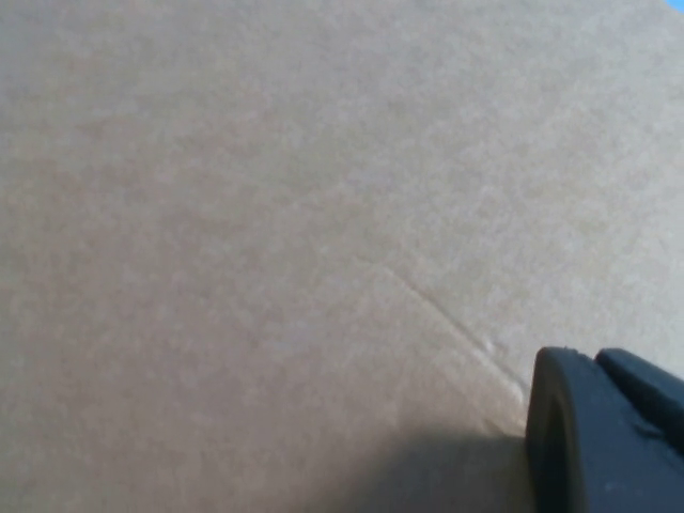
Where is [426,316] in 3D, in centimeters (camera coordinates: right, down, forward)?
(1.8, 1.2, 14.4)

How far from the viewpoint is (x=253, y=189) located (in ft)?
0.515

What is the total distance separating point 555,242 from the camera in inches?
6.34

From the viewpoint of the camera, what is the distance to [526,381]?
13.7 centimetres

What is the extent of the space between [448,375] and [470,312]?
17 millimetres

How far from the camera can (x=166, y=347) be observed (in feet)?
0.430

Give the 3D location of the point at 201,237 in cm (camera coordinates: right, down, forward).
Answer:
(-3.2, -0.6, 14.7)

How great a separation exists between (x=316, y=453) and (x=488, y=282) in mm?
57

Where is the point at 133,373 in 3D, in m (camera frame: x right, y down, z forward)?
(-0.041, 0.022, 0.127)

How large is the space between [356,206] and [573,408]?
0.081 meters

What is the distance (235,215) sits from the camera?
152mm

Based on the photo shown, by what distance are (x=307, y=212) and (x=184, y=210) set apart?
28 millimetres

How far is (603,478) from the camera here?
0.076 meters

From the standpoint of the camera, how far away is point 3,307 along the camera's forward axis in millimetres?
131

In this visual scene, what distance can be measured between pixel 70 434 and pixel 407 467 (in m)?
0.063

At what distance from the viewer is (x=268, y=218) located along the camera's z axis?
153 millimetres

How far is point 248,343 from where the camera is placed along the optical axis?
134 millimetres

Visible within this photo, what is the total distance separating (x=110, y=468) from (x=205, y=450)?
0.055ft
